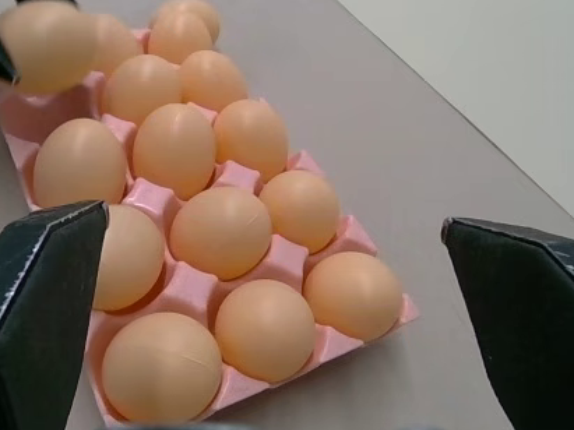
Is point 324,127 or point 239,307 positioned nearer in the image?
point 239,307

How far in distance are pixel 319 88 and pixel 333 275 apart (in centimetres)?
20.0

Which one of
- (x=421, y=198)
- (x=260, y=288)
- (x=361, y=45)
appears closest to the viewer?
(x=260, y=288)

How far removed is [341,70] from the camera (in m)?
0.42

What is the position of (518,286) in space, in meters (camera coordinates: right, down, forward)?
(0.033, 0.010, 0.082)

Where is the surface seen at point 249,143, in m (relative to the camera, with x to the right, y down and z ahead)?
(-0.019, -0.036, 0.270)

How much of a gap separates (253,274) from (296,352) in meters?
0.04

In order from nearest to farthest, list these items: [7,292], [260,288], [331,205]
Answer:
[7,292] → [260,288] → [331,205]

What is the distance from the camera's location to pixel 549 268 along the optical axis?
7.5 cm

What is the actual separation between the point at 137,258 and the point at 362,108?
0.24 metres

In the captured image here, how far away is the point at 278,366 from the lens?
210 mm

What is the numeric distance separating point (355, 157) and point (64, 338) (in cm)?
29.6

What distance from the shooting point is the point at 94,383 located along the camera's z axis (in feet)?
0.65

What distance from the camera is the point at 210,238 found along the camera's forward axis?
8.90 inches

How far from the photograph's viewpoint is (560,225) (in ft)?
1.20

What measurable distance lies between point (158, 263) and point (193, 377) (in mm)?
49

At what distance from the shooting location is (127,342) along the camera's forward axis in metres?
0.19

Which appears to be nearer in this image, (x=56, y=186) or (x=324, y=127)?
(x=56, y=186)

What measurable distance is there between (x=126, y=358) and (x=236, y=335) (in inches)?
1.63

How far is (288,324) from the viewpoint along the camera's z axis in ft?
0.69

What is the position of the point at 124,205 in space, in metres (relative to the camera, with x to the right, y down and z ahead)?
(-0.069, -0.004, 0.232)

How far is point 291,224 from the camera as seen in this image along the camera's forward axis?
24.9cm

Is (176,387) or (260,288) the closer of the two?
(176,387)
